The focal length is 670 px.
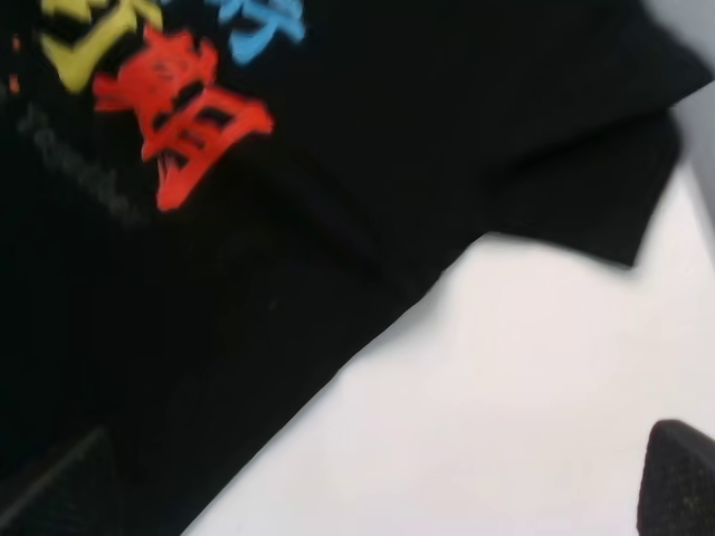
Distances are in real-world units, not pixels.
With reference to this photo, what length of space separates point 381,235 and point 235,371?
95mm

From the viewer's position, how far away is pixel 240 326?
31.6cm

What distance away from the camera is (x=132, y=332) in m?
0.306

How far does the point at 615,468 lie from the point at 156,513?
0.764 ft

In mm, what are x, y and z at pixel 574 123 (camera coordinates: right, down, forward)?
(110, -75, 341)

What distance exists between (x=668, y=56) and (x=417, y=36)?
0.471 ft

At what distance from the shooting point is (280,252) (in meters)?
0.319

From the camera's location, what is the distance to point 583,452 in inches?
13.99

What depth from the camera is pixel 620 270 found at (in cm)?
35.5

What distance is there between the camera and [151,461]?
12.15 inches

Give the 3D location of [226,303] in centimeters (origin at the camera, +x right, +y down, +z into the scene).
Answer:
(-6.0, 1.4, 31.4)

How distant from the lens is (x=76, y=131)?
0.299 meters

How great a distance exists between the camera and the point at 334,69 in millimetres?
320

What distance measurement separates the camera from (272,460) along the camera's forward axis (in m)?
0.323

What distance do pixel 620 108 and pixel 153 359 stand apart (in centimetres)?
26.0

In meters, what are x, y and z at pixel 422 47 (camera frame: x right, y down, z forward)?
(0.033, -0.110, 0.329)

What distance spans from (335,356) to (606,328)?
14.4cm

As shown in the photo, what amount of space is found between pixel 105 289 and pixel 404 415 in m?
0.154
